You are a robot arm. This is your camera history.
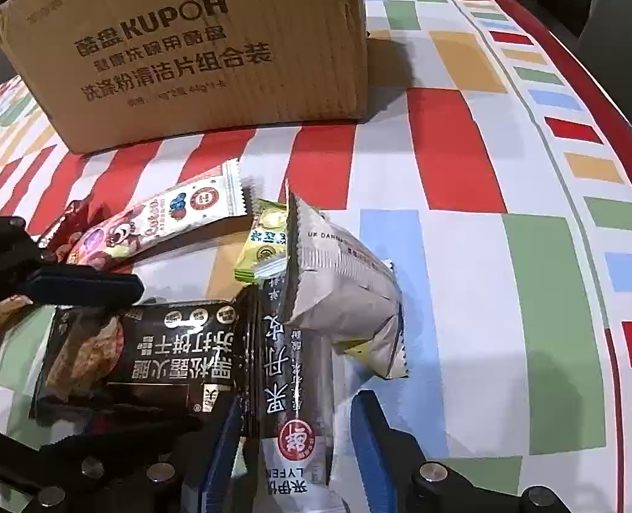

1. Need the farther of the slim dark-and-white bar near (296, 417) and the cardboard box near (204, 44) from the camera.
The cardboard box
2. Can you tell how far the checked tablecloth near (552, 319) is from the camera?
13.4 cm
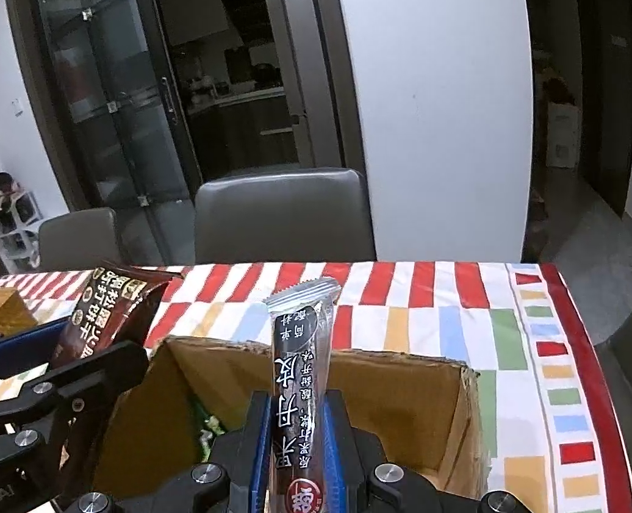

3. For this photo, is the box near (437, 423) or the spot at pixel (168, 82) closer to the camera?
The box near (437, 423)
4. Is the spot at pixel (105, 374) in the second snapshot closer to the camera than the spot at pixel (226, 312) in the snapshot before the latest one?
Yes
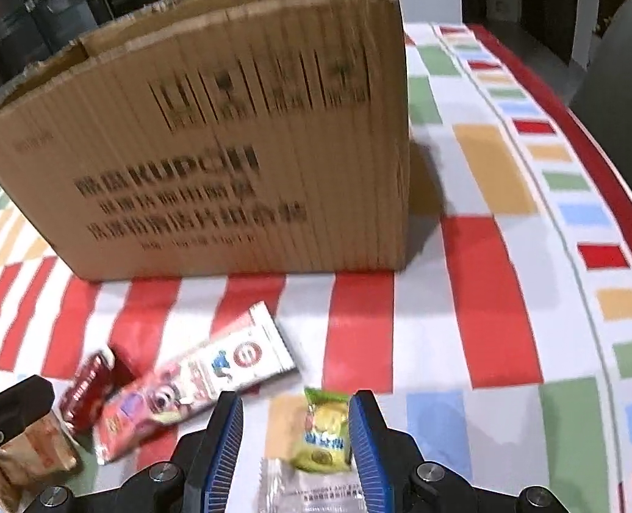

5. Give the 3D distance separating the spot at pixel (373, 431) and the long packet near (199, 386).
10.8 cm
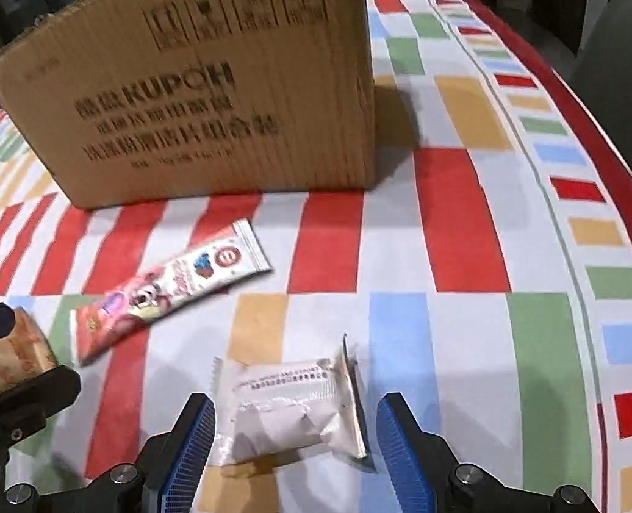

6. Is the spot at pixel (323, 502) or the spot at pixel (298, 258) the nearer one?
The spot at pixel (323, 502)
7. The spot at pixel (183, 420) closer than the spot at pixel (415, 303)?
Yes
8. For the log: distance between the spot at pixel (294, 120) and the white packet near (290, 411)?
13.9 cm
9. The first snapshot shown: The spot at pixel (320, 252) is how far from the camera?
11.0 cm
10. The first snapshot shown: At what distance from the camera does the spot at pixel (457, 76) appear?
24.1 cm
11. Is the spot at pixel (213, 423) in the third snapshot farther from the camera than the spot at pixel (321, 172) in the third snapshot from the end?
No
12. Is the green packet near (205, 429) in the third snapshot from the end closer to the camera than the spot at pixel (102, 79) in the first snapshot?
No
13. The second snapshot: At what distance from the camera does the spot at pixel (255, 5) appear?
281.4 cm
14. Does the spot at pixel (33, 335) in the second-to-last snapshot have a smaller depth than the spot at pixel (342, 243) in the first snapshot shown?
No
